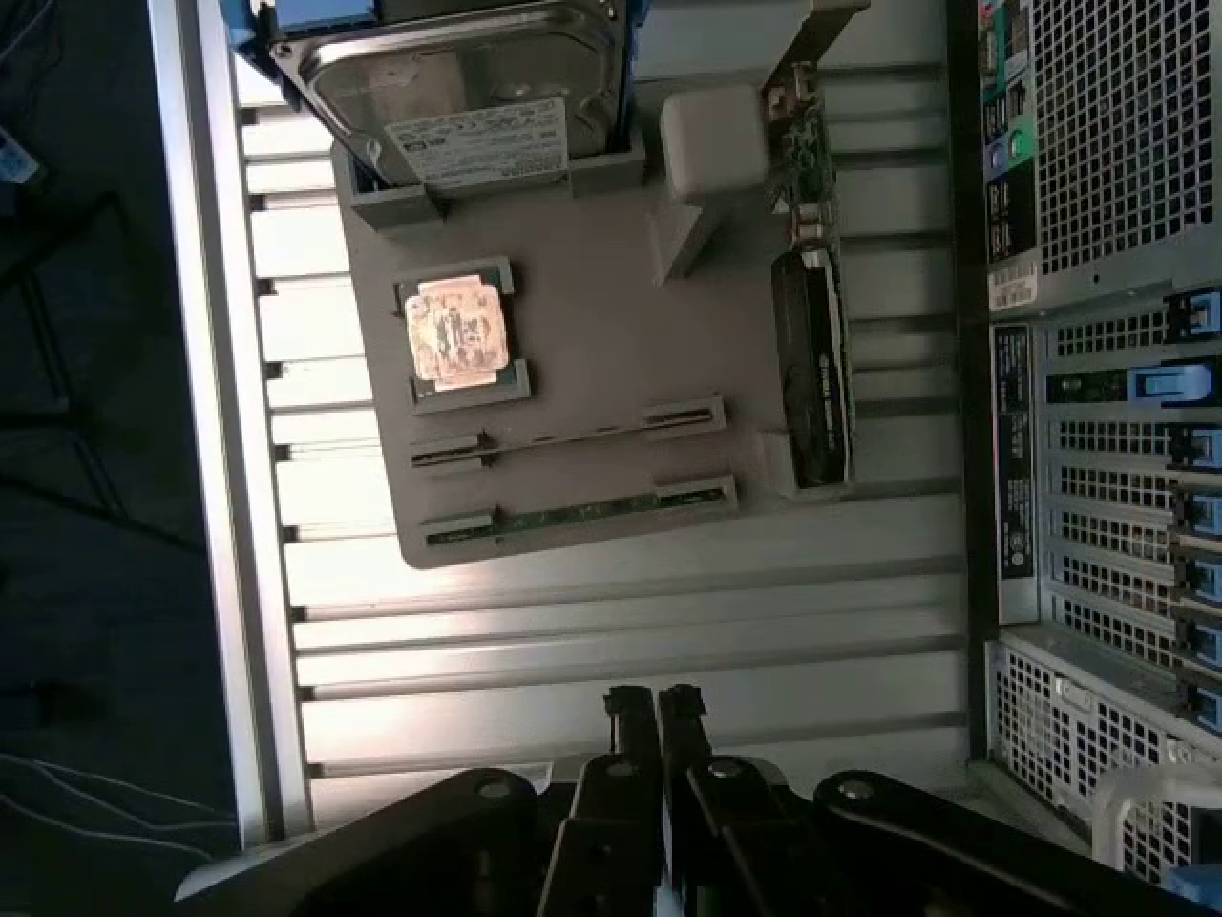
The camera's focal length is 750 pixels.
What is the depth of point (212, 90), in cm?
35.1
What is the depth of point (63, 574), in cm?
118.5
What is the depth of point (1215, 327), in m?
0.218
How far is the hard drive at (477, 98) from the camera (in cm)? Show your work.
Real size ~ 10.9 cm
Opposite edges: (303, 101), (624, 96)
Size in pixels = sqrt((624 - 303)**2 + (101 - 96)**2) = 321 px
Distance = focal length * real size / size in pixels = 750 * 10.9 / 321 = 25.5 cm
